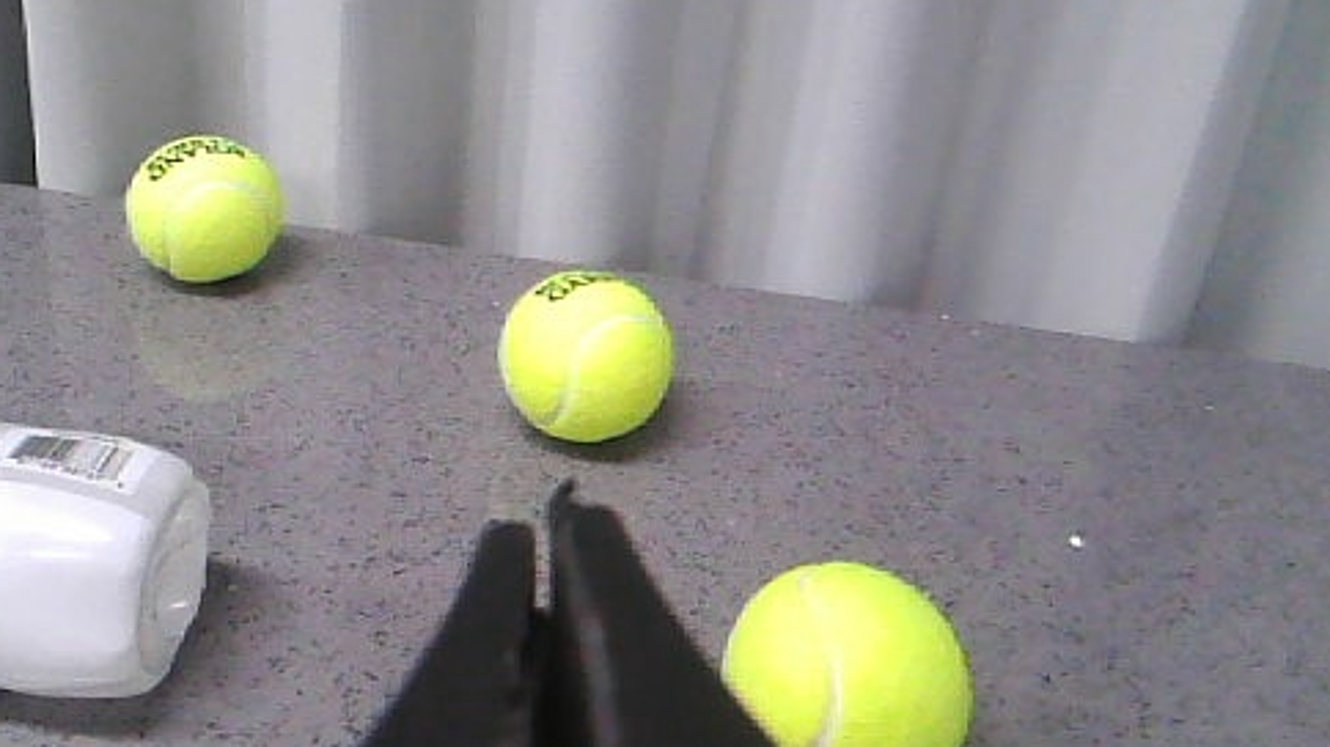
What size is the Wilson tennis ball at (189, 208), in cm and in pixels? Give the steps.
True size ≈ 6.7 cm
Opposite edges: (127, 208), (281, 208)
Size in the image = 281 − 127 = 154 px
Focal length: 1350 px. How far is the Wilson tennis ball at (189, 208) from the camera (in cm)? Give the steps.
Depth = focal length × true size / size in the image = 1350 × 6.7 / 154 = 58.7 cm
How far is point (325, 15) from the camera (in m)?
0.64
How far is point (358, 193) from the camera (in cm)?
67.8
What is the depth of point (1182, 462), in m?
0.56
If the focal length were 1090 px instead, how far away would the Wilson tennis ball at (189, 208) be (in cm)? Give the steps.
Depth = focal length × true size / size in the image = 1090 × 6.7 / 154 = 47.4 cm
